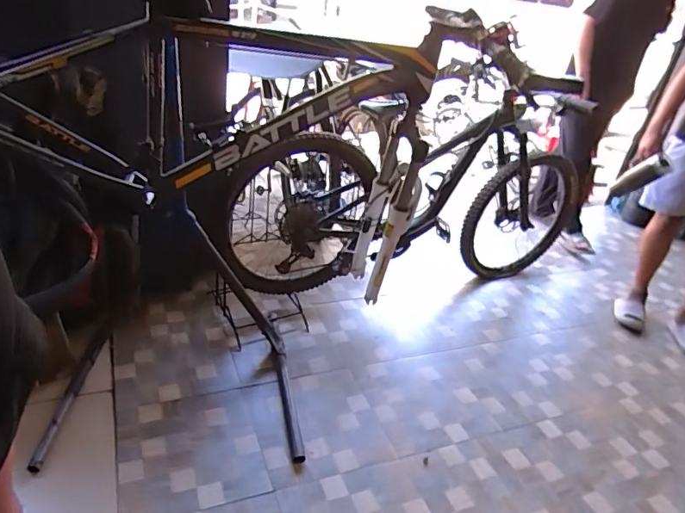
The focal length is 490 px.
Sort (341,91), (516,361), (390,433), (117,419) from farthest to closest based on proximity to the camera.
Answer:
(516,361), (390,433), (117,419), (341,91)

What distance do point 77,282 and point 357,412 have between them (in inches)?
38.64

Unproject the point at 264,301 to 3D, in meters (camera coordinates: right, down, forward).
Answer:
(-0.327, 0.189, 2.025)

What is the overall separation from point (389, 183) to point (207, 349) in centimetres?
95.5

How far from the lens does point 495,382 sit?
73.21 inches

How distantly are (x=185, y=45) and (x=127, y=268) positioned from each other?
1.062m

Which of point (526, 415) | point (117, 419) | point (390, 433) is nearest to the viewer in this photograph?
point (117, 419)

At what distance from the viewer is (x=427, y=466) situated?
1.491 meters

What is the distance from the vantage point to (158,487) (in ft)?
4.227

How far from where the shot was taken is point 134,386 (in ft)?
5.107

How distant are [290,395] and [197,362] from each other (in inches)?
14.76

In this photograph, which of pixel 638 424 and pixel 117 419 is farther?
pixel 638 424

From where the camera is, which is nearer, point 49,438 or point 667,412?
point 49,438

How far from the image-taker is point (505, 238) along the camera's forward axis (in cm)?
249.1

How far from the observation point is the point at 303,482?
1371 mm

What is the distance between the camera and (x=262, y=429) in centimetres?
149.7

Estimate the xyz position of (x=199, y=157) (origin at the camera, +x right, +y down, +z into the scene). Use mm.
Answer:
(-325, -224, 1088)

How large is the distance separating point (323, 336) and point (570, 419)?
0.925 m

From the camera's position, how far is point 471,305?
2272 mm

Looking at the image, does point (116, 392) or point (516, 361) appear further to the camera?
point (516, 361)

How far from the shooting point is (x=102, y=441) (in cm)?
136.4

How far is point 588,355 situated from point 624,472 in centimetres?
60.7

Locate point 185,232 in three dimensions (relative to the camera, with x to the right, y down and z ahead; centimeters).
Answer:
(-57.3, -8.7, 174.6)
